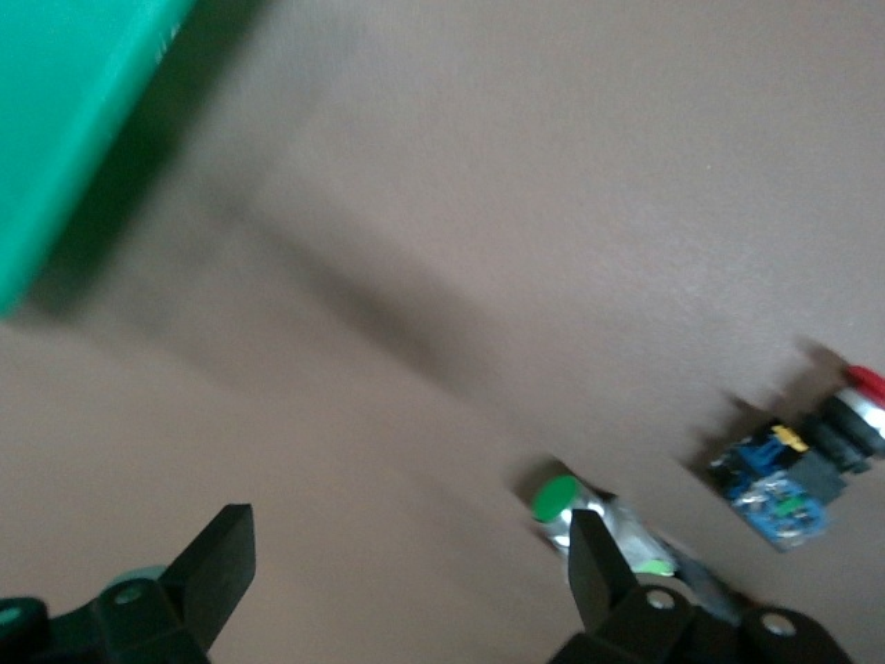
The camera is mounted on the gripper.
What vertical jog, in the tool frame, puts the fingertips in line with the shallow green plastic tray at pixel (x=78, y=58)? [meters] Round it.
up 0.16
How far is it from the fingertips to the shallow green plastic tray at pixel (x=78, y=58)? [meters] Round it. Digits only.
0.21
